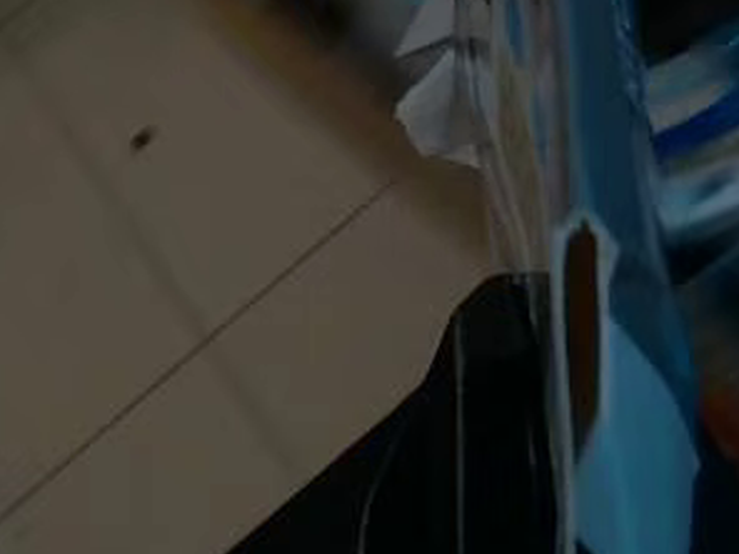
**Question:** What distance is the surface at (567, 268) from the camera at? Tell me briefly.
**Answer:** The camera is separated from the surface at (567, 268) by 6.8 cm.

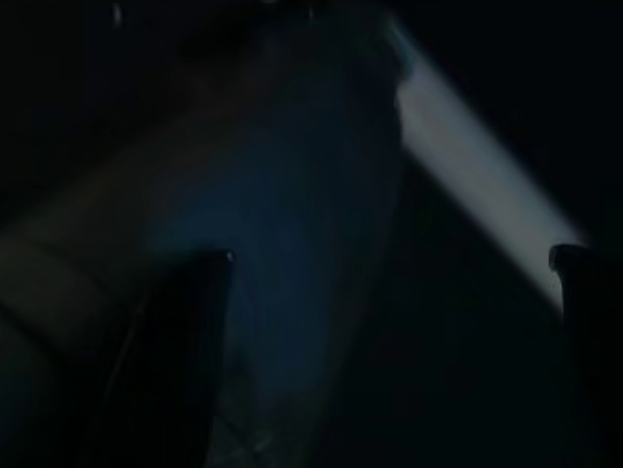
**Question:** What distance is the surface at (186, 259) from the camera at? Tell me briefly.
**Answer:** The camera is separated from the surface at (186, 259) by 11.2 cm.

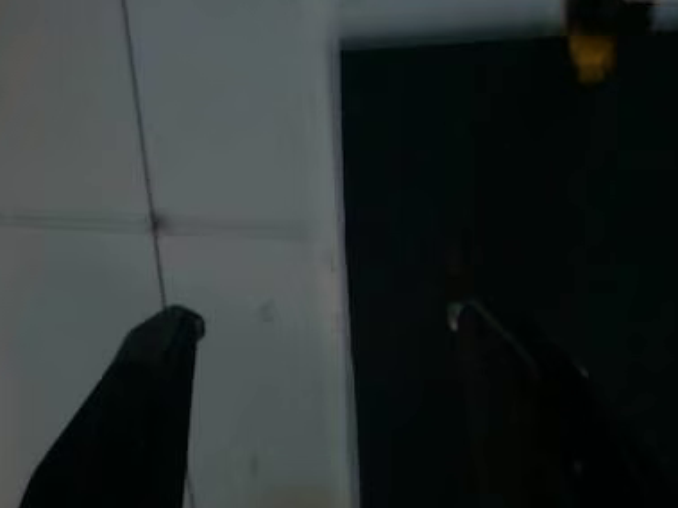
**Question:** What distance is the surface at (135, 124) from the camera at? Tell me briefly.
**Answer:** The camera is separated from the surface at (135, 124) by 59.5 cm.

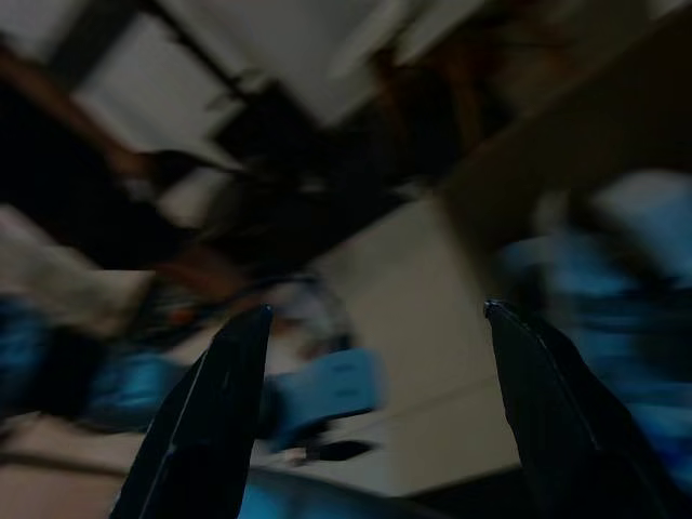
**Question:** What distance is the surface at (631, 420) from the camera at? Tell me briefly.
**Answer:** The camera is separated from the surface at (631, 420) by 6.8 cm.

